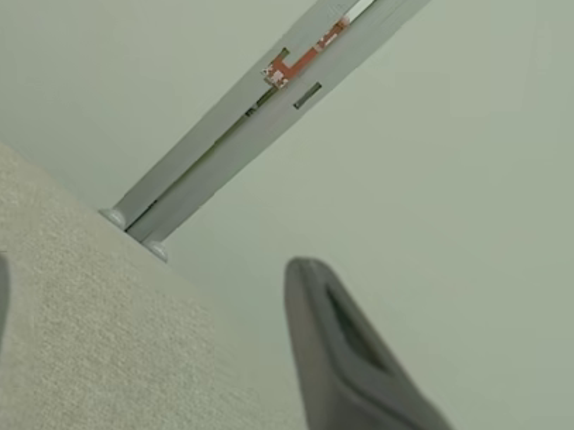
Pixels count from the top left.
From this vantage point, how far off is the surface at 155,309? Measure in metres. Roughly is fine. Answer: 0.42 m
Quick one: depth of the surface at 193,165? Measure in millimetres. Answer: 777 mm
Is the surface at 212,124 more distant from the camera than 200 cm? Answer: No
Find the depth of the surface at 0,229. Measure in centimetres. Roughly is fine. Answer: 34 cm
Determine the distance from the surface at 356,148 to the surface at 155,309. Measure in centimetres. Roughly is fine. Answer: 43 cm
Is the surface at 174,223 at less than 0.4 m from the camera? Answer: No
